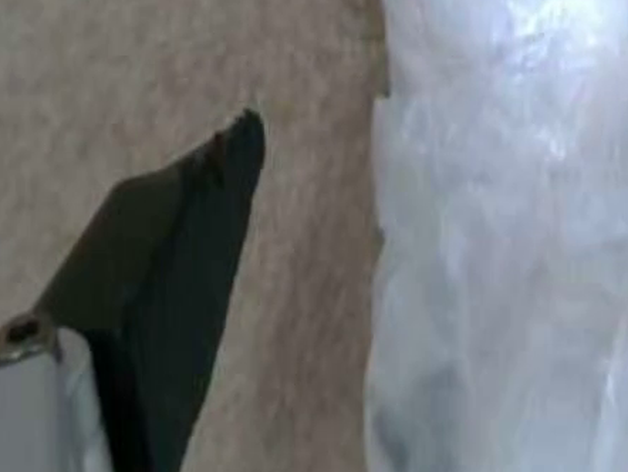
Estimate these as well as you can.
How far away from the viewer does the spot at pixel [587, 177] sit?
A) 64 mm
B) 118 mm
B
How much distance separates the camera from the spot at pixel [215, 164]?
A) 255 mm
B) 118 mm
B
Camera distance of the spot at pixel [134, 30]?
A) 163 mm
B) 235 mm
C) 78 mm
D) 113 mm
A
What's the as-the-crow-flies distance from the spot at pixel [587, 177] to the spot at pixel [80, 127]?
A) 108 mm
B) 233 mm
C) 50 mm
A
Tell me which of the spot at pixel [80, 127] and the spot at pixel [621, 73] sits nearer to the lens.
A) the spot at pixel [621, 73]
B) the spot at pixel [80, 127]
A
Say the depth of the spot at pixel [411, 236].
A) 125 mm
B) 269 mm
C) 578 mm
A
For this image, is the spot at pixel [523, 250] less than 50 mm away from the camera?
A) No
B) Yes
A
